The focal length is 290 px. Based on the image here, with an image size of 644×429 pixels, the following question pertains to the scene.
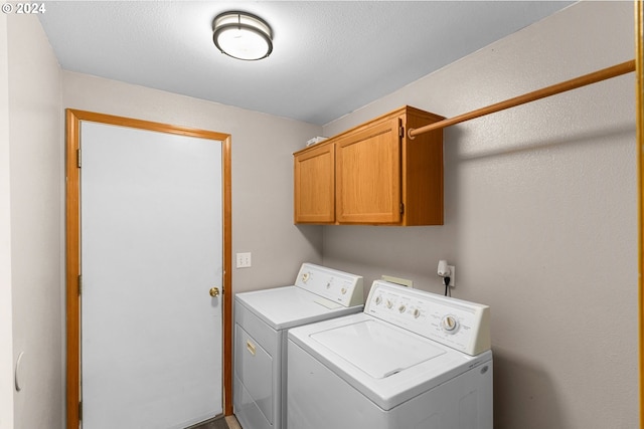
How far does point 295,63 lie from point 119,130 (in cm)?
121

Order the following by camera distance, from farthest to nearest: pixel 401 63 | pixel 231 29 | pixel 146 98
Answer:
pixel 146 98
pixel 401 63
pixel 231 29

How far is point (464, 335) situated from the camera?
1.28 m

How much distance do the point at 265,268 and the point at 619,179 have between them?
213 cm

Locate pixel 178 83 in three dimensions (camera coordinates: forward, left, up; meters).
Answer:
(1.88, 0.94, 0.86)

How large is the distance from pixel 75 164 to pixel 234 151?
974mm

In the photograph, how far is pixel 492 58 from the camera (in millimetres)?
1447

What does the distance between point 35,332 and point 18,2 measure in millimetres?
1262

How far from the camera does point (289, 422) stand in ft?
4.78

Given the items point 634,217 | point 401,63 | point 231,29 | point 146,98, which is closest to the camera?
point 634,217

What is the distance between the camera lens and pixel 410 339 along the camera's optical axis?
1.43m

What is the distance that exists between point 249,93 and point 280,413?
2.03m

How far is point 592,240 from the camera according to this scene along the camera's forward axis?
1.13m

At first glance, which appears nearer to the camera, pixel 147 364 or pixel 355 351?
pixel 355 351

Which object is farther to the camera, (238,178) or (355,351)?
(238,178)

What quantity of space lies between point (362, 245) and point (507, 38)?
1.52 m

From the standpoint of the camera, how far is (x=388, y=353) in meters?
1.27

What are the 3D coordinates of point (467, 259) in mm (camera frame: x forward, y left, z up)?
(1544, -783, -244)

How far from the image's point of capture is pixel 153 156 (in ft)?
6.36

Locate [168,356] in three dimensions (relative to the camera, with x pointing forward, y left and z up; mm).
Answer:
(1966, 1052, -973)

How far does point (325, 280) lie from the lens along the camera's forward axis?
219 cm

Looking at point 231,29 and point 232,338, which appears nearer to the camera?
point 231,29

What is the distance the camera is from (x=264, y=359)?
1.72 meters
